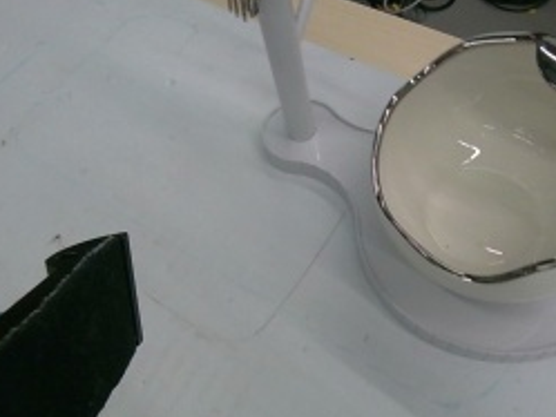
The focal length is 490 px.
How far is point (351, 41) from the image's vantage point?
0.423m

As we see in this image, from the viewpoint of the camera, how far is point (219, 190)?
34.9 cm

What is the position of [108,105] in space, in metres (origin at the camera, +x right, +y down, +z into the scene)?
(-0.137, -0.083, 0.410)

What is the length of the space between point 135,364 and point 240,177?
0.143 meters

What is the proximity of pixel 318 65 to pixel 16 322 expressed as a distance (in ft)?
1.192

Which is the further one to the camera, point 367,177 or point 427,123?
point 367,177

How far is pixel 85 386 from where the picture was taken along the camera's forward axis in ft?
0.247

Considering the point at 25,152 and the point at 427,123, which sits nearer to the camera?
the point at 427,123

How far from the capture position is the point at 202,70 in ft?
1.359

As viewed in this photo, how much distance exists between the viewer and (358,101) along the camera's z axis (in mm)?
370

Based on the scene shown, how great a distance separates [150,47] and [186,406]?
0.308m

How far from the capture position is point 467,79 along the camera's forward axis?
257 millimetres

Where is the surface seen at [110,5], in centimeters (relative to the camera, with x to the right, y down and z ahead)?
(-15.7, -19.2, 48.0)

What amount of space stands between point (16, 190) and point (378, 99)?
0.282 m

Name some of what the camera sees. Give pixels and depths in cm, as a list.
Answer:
- bowl [514,166]: 28.2 cm
- white stand [295,65]: 29.3 cm

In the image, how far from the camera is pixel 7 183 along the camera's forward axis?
38.6 cm

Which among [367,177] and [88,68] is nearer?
[367,177]

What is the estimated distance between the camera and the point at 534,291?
212 millimetres
